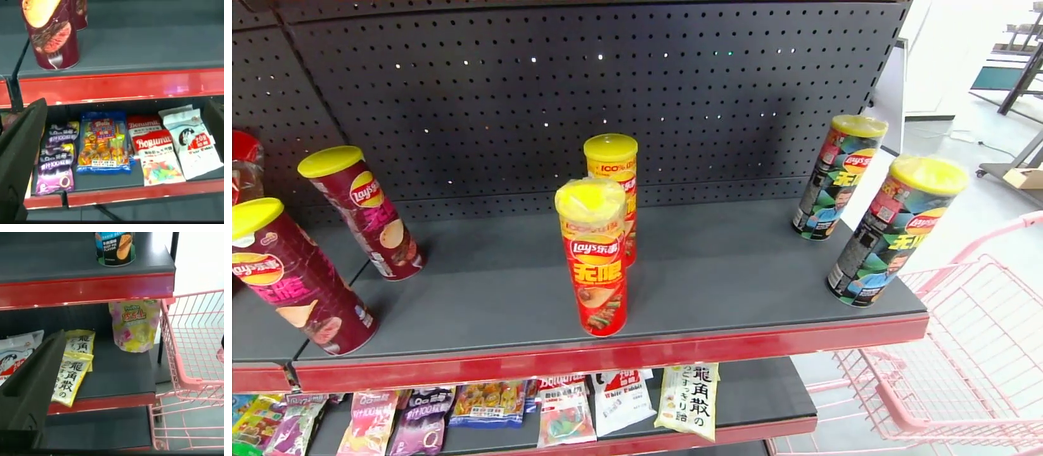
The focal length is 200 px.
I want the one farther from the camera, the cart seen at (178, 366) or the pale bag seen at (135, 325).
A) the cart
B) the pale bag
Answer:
B) the pale bag
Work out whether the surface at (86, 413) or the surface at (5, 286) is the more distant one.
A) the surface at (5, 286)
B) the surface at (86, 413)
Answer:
B) the surface at (86, 413)
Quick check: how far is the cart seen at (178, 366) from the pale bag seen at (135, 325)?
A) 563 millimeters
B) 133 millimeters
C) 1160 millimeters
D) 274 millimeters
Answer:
D) 274 millimeters
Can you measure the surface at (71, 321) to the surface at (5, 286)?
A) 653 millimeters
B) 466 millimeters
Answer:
B) 466 millimeters
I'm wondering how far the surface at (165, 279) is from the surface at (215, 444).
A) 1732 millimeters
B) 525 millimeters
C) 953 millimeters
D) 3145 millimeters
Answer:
C) 953 millimeters
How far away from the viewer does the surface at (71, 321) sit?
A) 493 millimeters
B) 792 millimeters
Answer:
B) 792 millimeters
